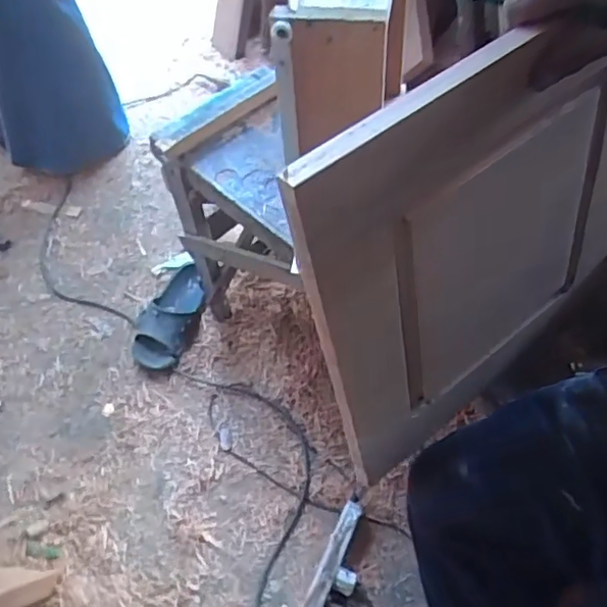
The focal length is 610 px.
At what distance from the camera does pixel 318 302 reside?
1.409 feet

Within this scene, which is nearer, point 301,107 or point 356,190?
point 356,190

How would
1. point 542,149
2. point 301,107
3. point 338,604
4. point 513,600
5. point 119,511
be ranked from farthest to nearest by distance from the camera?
point 119,511, point 338,604, point 513,600, point 301,107, point 542,149

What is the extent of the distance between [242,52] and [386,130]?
5.235 ft

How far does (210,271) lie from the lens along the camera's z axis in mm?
1233

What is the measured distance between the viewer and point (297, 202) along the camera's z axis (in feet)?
1.169

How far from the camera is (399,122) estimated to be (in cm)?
36.7

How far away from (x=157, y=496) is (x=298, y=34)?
91.5cm

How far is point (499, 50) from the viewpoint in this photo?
0.399 meters

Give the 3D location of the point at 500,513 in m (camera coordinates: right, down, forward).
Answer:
(0.193, 0.206, 0.605)

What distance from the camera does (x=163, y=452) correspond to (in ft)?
3.975

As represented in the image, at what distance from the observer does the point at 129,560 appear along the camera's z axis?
110.0 centimetres

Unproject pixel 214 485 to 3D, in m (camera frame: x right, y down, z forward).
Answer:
(-0.166, 0.340, 1.162)

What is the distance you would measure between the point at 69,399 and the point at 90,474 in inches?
7.01

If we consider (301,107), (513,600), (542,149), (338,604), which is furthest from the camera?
(338,604)

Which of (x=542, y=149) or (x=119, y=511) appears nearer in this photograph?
(x=542, y=149)

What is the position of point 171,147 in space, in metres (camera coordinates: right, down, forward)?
(-0.206, -0.244, 0.956)

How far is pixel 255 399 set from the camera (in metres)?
1.255

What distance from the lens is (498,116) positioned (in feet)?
1.394

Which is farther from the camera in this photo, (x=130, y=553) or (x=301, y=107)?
(x=130, y=553)

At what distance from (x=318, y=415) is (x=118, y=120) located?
1029mm

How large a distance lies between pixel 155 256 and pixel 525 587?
3.508 ft

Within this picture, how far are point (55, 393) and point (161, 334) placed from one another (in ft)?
0.830
